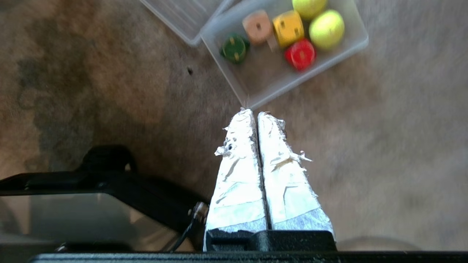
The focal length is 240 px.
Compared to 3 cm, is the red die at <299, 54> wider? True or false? true
